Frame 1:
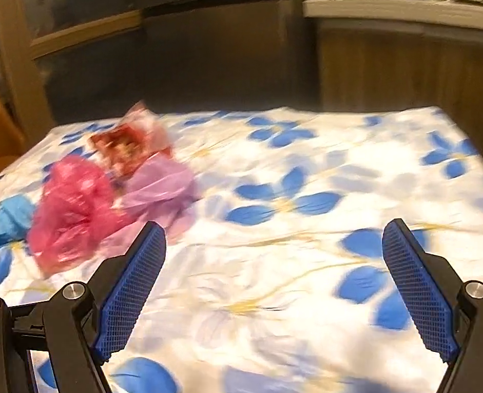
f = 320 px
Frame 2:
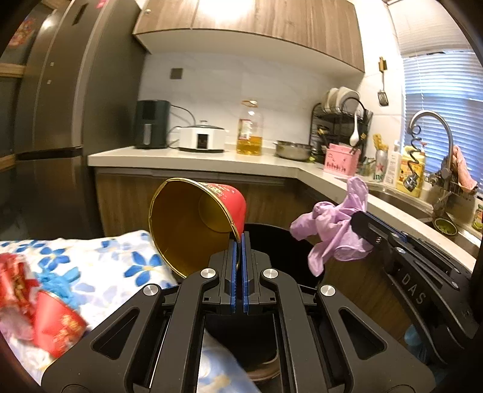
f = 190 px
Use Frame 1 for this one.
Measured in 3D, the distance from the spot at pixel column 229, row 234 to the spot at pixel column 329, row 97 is 79.9 cm.
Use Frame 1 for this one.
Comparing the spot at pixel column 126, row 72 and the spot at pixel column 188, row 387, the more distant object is the spot at pixel column 126, row 72.
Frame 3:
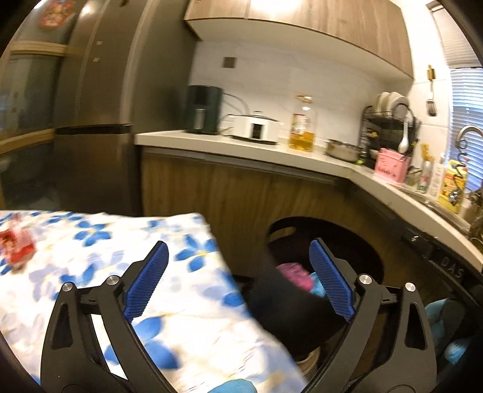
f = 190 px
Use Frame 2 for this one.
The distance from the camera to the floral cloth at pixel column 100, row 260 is 29.9 cm.
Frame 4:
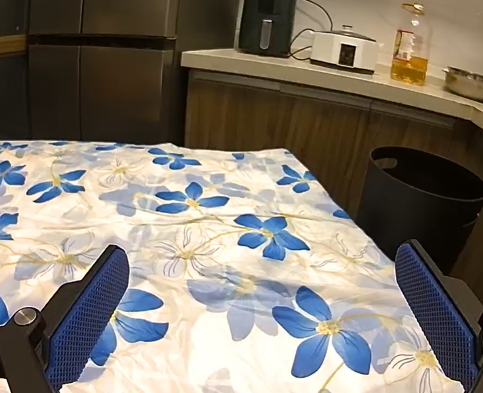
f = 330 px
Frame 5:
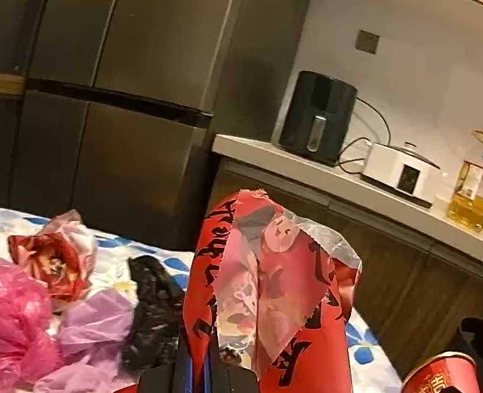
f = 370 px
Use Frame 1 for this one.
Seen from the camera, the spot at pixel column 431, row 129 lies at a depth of 39.2 cm.
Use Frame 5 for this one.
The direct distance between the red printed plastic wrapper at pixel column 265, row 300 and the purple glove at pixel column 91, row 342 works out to 16.2 cm.
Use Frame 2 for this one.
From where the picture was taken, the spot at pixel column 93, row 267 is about 26.8 cm away.
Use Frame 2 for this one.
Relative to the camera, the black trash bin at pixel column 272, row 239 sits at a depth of 39.5 cm.
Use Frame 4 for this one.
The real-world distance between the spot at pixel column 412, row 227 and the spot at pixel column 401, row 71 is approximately 98.6 cm.
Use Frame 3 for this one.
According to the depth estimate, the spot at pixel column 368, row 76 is 96.6 cm from the camera.
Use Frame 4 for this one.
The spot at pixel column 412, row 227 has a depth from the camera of 44.3 cm.
